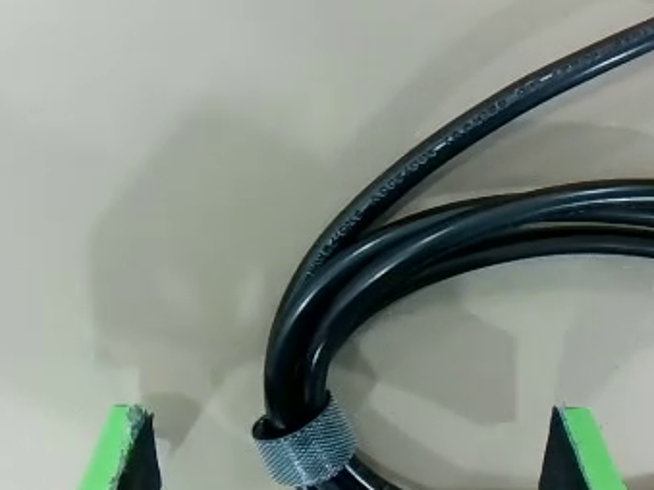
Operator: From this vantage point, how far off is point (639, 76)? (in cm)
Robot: Seen from the camera, point (639, 76) lies at a depth of 13.7 cm.
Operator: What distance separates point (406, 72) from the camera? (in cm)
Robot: The range from the camera to point (406, 72) is 13.6 cm.
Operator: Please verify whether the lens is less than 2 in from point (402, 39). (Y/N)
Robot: N
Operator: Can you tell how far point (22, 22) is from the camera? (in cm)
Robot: The estimated depth of point (22, 22) from the camera is 12.9 cm.
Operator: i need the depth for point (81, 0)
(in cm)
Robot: The camera is separated from point (81, 0) by 12.9 cm.
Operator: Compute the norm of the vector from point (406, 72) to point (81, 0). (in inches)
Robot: The estimated distance from point (81, 0) to point (406, 72) is 2.6 in.
